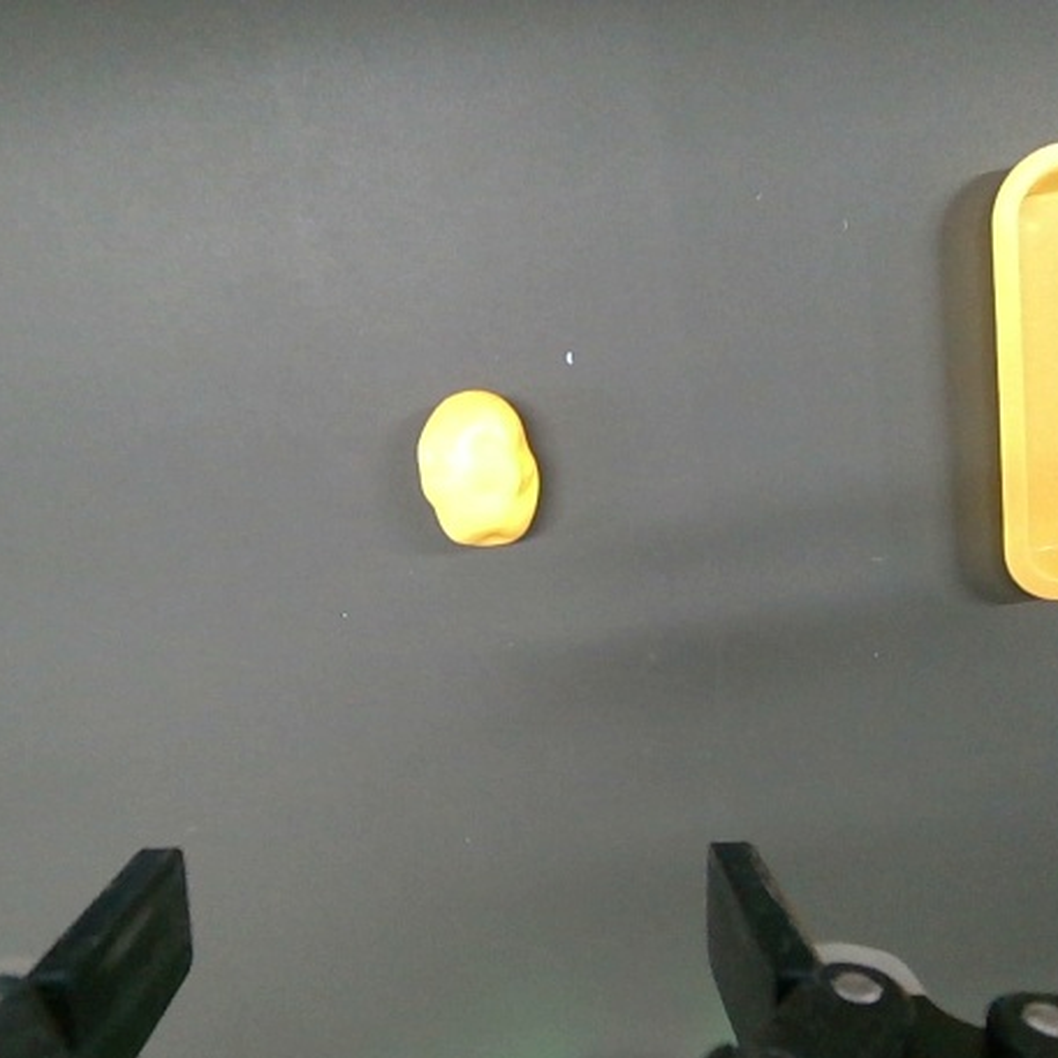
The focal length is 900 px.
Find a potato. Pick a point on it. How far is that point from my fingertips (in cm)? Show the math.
Where the fingertips would meet: at (450, 904), depth: about 16.4 cm
Potato: at (480, 468), depth: about 51.1 cm
Forward = object depth - fingertip depth = 51.1 - 16.4 = 34.7 cm
Right of the fingertips: about -0.5 cm
Down from the fingertips: about -11.7 cm
Straight-line distance = sqrt(forward^2 + right^2 + down^2) = sqrt(34.7^2 + (-0.5)^2 + (-11.7)^2) = 36.6 cm
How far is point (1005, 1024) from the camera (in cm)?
9.6
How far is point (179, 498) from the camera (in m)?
0.571
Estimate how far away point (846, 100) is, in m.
0.505
